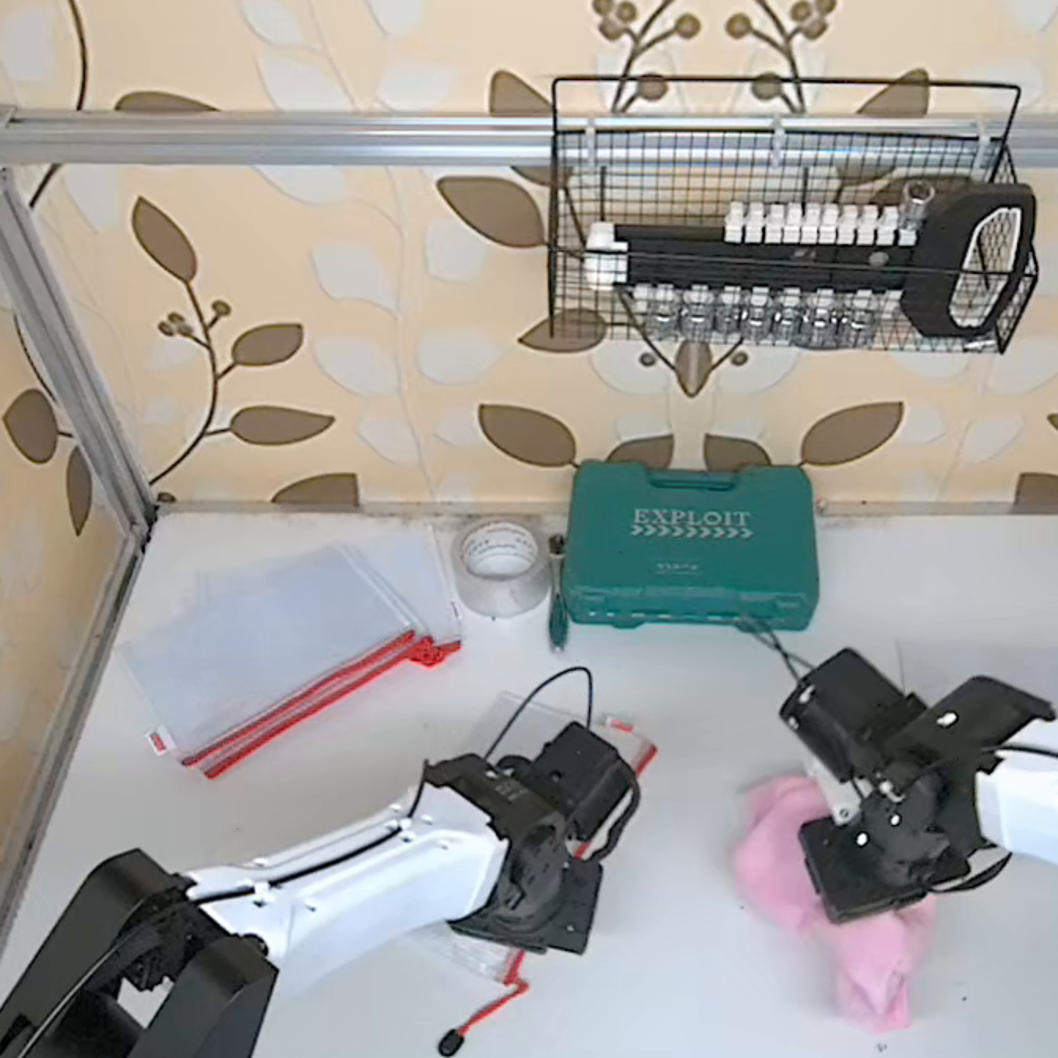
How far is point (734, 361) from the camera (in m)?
1.12
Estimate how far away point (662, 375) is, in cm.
113.4
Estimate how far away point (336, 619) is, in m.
1.16
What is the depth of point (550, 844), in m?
0.66
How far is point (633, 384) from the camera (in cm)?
114.1
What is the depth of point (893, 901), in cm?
76.3
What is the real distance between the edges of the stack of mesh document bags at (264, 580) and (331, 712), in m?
0.17
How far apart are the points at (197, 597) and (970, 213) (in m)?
0.79
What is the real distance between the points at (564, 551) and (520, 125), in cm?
40.5
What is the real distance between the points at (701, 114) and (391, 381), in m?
0.39
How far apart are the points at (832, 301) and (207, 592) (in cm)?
67.1
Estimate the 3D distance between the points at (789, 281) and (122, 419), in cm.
71.1
